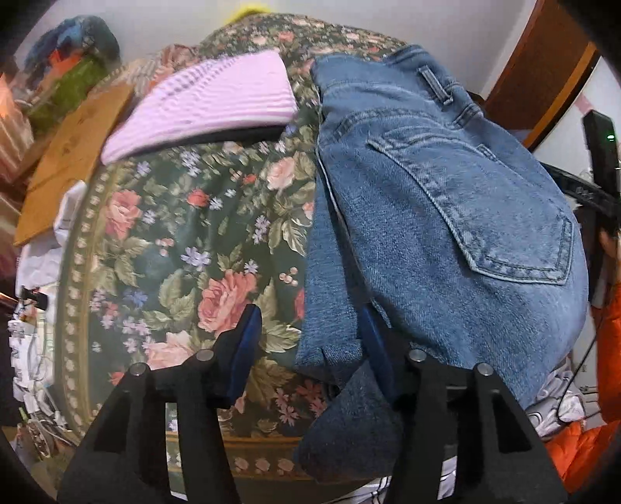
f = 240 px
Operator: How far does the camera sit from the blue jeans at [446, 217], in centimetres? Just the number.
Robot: 10.0
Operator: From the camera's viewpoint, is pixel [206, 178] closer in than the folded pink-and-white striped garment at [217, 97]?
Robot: yep
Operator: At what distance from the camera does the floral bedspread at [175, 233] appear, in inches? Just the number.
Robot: 8.0
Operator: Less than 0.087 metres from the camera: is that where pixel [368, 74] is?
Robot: nope
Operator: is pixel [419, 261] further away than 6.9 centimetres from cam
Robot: yep
